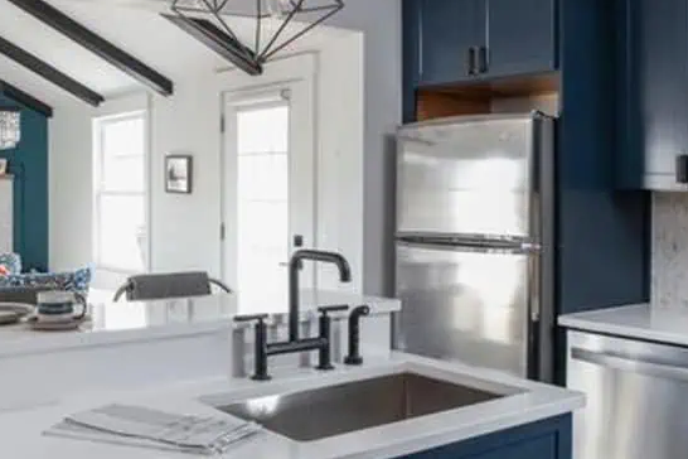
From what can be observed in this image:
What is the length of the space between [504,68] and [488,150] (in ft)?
1.43

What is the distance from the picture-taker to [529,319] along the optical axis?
3413mm

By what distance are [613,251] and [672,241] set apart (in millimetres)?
304

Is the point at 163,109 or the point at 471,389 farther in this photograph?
the point at 163,109

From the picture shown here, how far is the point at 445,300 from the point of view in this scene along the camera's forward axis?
12.1ft

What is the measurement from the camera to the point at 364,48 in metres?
4.00

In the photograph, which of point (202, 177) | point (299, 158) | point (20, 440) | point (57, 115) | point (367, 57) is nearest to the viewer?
point (20, 440)

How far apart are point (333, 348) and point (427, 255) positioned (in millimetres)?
1327

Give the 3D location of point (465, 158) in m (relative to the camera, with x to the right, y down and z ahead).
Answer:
(0.48, -0.29, 3.55)

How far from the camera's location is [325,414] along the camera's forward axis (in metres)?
2.28

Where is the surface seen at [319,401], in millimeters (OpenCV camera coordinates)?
(-65, 449, 2265)

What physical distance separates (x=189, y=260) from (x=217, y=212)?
0.58m

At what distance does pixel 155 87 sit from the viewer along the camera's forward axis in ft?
22.0

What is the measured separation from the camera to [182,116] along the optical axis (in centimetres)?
660

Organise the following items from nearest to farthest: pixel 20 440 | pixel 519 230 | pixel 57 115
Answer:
pixel 20 440, pixel 519 230, pixel 57 115

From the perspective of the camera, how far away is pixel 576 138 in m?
3.50

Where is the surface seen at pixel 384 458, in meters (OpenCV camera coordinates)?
(0.08, 0.44, 1.68)

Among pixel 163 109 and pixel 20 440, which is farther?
pixel 163 109

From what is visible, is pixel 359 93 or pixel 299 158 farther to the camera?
pixel 299 158

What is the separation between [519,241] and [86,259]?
19.4ft

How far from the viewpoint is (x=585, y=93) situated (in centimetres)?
355

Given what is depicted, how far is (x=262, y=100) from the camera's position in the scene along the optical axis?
5.61 metres

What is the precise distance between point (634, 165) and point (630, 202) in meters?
0.26
